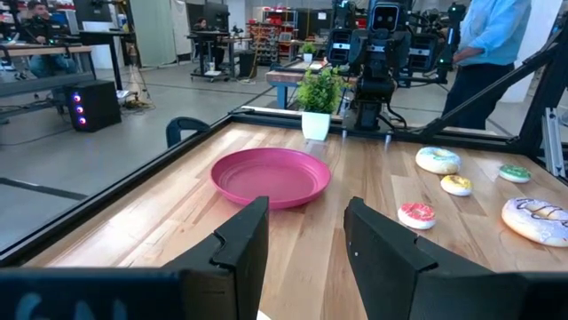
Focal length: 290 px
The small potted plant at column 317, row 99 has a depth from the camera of 66.8cm.
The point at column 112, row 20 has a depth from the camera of 409.7cm.
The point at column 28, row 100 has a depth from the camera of 367.8cm.
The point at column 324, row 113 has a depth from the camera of 67.6cm.
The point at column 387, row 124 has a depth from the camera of 74.9cm.
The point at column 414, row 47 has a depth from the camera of 50.8cm.
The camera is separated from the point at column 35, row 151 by 282.8cm.
